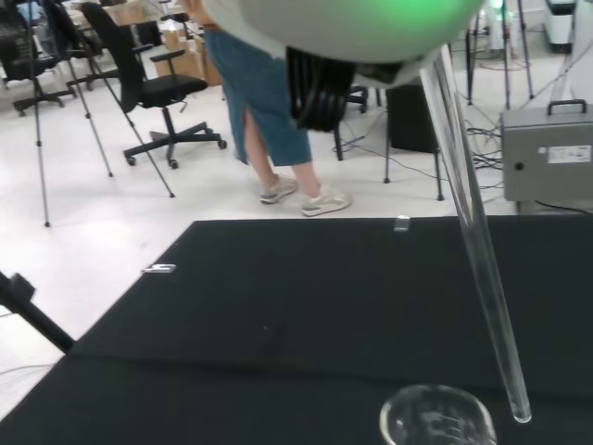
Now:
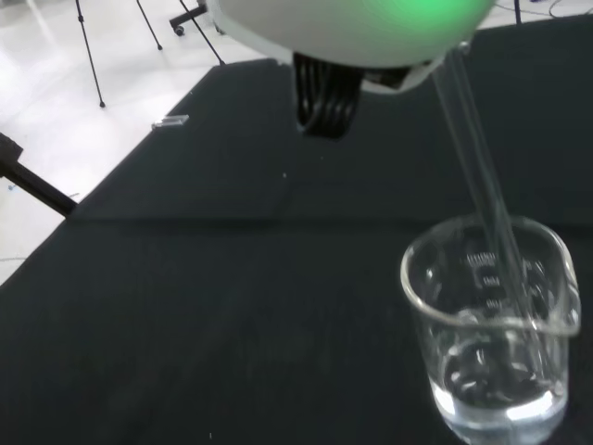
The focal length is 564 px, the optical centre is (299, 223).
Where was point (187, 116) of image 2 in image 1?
[174, 265]
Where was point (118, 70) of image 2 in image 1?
[67, 192]
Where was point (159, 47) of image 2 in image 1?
[110, 174]
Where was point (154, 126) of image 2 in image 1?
[143, 272]
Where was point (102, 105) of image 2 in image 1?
[47, 225]
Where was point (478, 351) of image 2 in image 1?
out of view
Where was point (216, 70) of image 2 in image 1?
[196, 225]
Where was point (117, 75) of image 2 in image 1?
[65, 197]
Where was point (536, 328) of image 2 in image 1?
out of view
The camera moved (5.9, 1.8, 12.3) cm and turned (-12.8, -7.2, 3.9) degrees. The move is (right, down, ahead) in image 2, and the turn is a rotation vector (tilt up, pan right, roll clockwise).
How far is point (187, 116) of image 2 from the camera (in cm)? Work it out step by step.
Same point in image 1: (174, 265)
Lens distortion: small
Without the rotation = (174, 265) rotated by (12.8, 7.2, -3.9) degrees = (245, 145)
Shift in x = 245 − 187 = 58 px
Pixels from centre = 245 − 299 = -54 px
Depth = (focal length × move right − pixels from centre × move ahead) ÷ shift = (564 × 5.9 − (-54) × 12.3) ÷ 58 = (3327.6 − (-664.2)) ÷ 58 = 3991.8 ÷ 58 = 68.8 cm
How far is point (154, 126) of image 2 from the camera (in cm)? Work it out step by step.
Same point in image 1: (143, 272)
Lens distortion: small
Without the rotation = (143, 272) rotated by (12.8, 7.2, -3.9) degrees = (216, 154)
Shift in x = 216 − 154 = 62 px
Pixels from centre = 216 − 299 = -83 px
Depth = (focal length × move right − pixels from centre × move ahead) ÷ shift = (564 × 5.9 − (-83) × 12.3) ÷ 62 = (3327.6 − (-1020.9)) ÷ 62 = 4348.5 ÷ 62 = 70.1 cm
